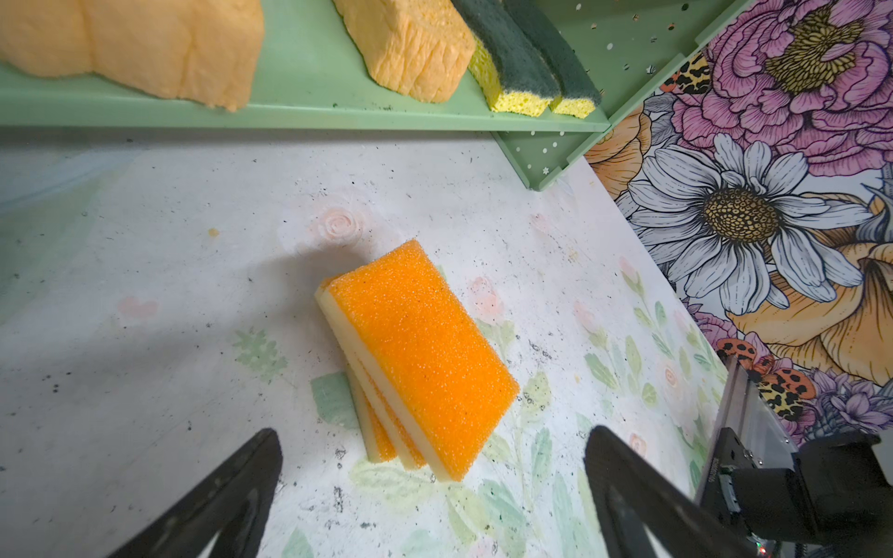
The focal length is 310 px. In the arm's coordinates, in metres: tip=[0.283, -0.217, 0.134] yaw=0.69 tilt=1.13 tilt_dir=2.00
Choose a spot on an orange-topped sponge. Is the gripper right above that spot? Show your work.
Orange-topped sponge: pixel (444, 382)
Spot straight below the gripper: (328, 473)
Error right in the picture ≈ 0.042 m
Error up in the picture ≈ 0.039 m
Picture right, in the arm's axes = (cos(yaw), sin(yaw)) = (cos(0.69), sin(0.69)) = (0.771, 0.637)
Picture up, in the arm's axes = (-sin(yaw), cos(yaw)) = (-0.637, 0.771)
Move = error right * picture right + error up * picture up = 0.042 * (0.771, 0.637) + 0.039 * (-0.637, 0.771) = (0.008, 0.057) m
Target = tip + move = (0.283, -0.217) + (0.008, 0.057) = (0.291, -0.160) m
Length of the move = sqrt(0.008^2 + 0.057^2) = 0.058 m
Lined up (within 0.02 m)? 0.058 >= 0.02, so no
